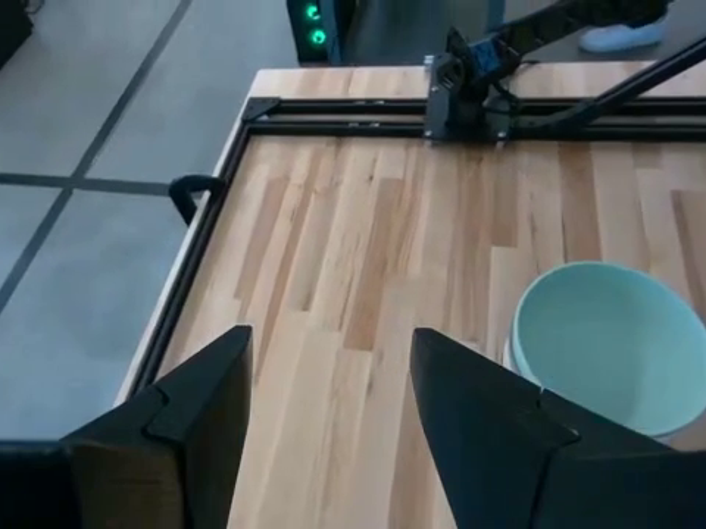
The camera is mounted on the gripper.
fingertips to the mint green bowl seen at <612, 347> along approach axis: 29.2 cm.
L/R of the mint green bowl seen at <612, 347> w.r.t. gripper: Right.
